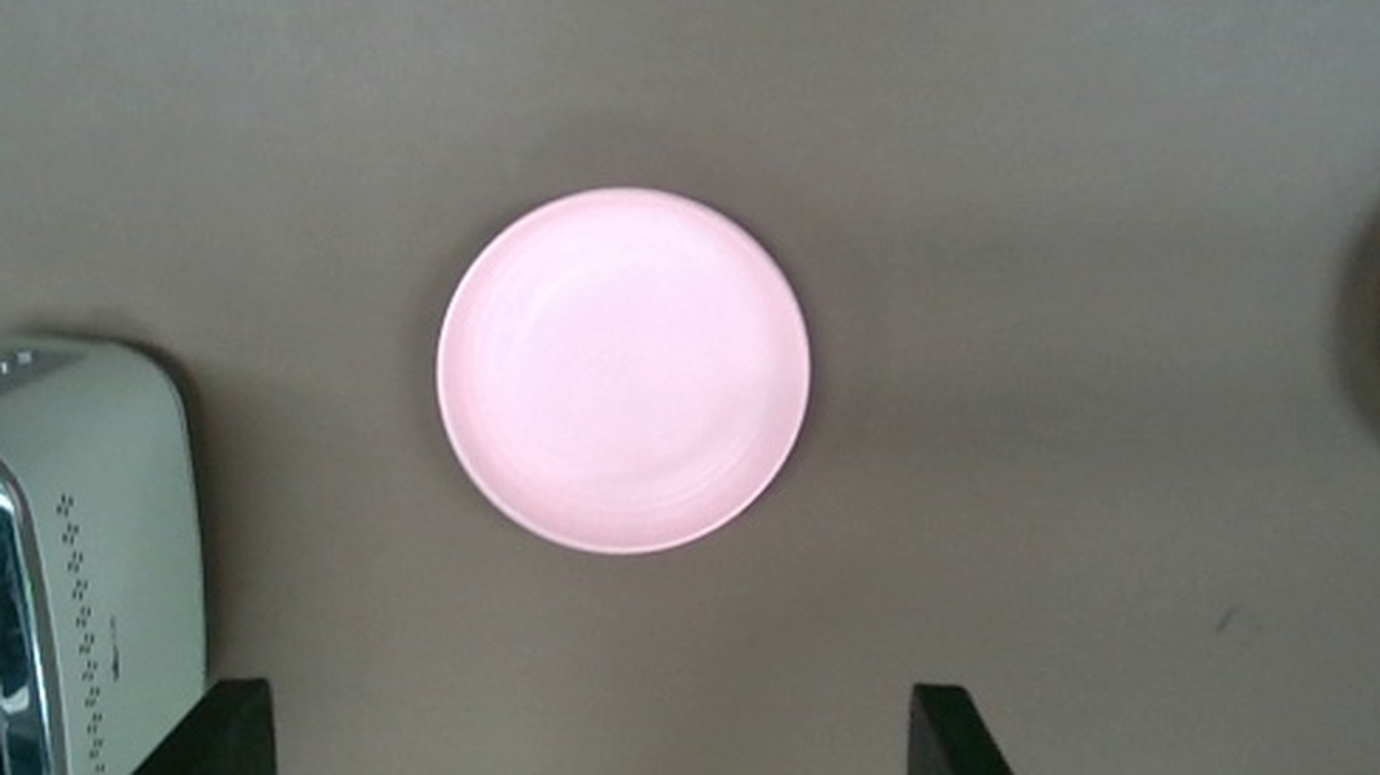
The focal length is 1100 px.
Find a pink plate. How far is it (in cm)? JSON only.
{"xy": [623, 352], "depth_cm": 60.9}
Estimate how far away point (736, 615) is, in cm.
64.5
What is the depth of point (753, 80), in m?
0.582
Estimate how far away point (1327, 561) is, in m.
0.642
